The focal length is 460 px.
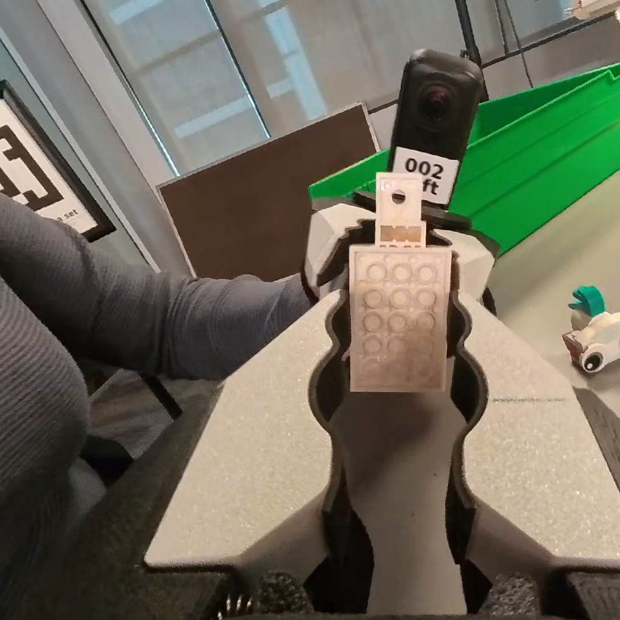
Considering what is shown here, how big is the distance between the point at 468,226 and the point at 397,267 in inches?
5.19

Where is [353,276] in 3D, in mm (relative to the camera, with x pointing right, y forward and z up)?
(16, 143, 10)

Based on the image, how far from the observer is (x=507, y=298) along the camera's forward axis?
320 millimetres

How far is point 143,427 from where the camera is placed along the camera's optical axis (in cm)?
215.1

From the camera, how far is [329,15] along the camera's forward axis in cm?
277.1

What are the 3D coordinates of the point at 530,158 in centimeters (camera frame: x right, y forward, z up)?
(19.6, 37.7, 13.3)

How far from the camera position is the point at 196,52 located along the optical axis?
10.130ft

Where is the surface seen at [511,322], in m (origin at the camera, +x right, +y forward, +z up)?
(0.139, 0.289, -0.009)

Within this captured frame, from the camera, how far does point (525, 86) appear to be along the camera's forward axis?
8.400 ft

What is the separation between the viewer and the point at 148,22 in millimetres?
3088

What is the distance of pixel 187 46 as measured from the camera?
3088mm

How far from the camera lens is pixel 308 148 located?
2.98m

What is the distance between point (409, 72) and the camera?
0.25 metres
